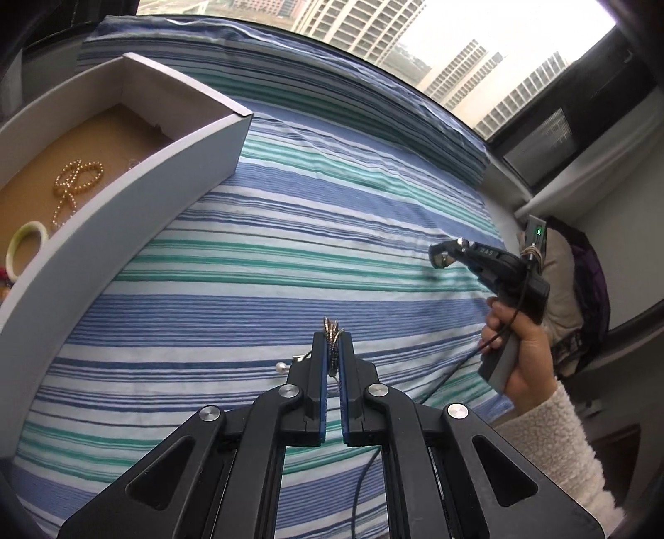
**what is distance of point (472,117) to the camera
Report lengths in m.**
0.713 m

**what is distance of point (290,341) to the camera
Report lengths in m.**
0.262 m

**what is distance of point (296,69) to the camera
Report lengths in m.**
0.395 m

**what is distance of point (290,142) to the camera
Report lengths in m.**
0.402 m

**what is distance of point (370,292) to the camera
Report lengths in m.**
0.341 m

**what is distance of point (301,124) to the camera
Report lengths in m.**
0.440 m

